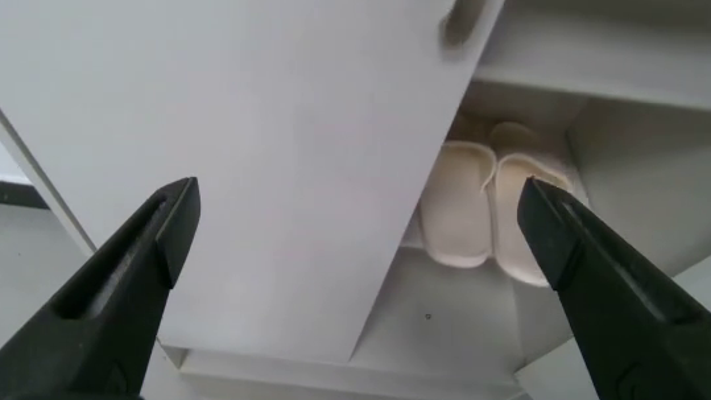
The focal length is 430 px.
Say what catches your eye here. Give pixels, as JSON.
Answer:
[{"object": "white slippers", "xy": [494, 207]}]

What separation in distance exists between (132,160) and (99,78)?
0.07 m

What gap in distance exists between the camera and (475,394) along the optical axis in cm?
58.9

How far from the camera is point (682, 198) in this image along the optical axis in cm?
33.8

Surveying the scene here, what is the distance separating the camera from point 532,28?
284 millimetres

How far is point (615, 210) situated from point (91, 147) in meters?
0.45

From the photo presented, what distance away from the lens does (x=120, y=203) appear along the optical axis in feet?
1.16

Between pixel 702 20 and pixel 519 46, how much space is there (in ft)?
0.43

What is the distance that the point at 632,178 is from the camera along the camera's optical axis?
1.291ft

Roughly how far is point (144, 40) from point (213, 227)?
0.17 metres

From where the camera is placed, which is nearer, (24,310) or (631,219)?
(631,219)

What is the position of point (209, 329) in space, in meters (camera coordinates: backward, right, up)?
(-0.507, -0.177, -0.156)

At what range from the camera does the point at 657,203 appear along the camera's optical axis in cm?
36.2

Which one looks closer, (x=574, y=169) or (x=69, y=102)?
(x=69, y=102)

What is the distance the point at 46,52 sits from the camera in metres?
0.25

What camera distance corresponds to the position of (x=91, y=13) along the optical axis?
0.23 m

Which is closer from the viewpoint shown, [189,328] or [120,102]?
[120,102]

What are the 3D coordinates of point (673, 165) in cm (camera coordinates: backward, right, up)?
(-35.1, 24.9, 2.7)
